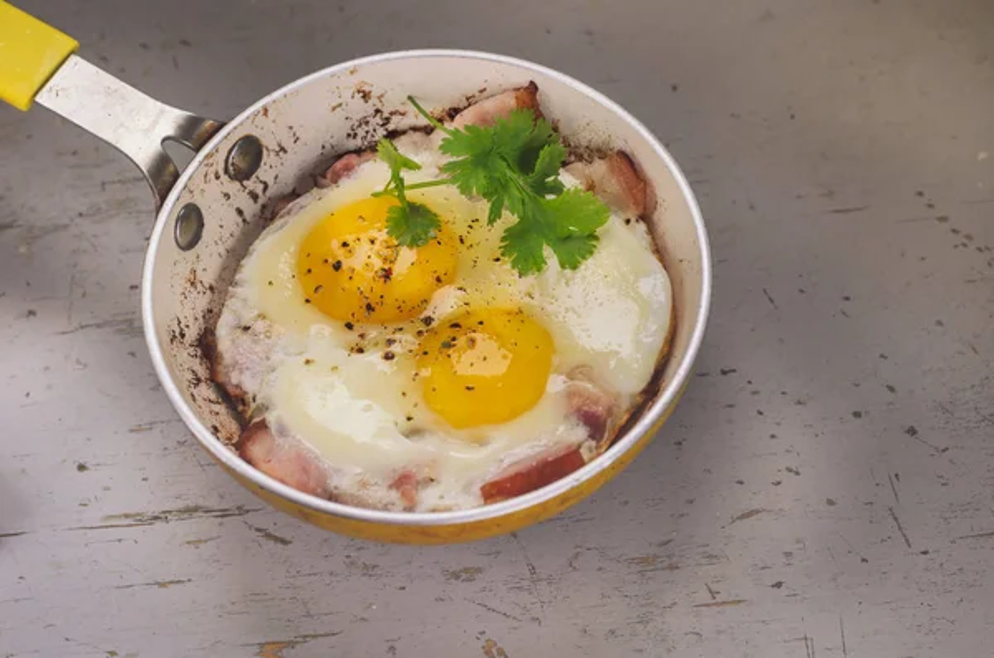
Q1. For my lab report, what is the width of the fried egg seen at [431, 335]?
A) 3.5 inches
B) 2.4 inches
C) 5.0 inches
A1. C

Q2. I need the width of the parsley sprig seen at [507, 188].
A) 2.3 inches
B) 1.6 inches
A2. B

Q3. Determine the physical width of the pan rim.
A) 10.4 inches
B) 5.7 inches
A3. B

